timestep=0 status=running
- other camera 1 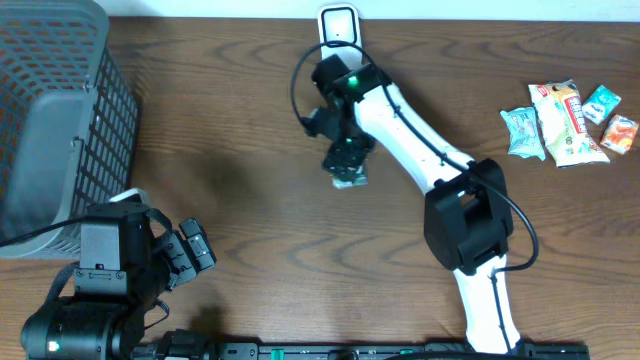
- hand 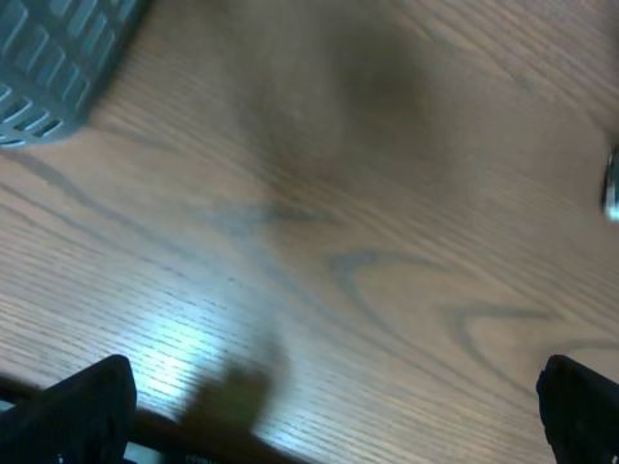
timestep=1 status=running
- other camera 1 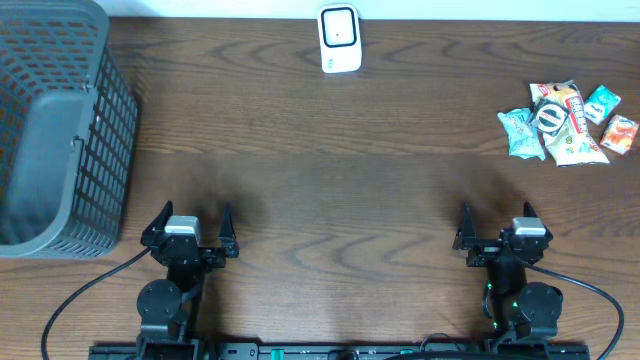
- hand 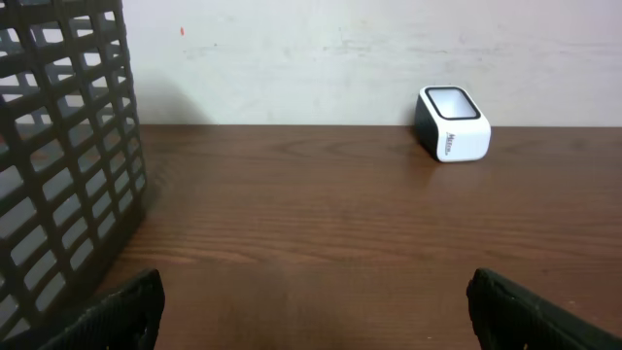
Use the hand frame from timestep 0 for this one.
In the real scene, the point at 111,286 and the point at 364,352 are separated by 20.2cm, point to point.
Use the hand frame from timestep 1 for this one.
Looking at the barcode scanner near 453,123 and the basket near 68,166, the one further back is the barcode scanner.
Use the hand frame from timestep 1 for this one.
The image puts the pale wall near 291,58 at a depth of 54.1cm.
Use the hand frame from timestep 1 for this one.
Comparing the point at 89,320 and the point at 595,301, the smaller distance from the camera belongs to the point at 89,320.
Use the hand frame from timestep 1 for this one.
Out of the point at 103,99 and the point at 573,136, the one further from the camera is the point at 573,136.
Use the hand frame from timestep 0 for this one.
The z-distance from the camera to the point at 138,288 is 31.9cm.
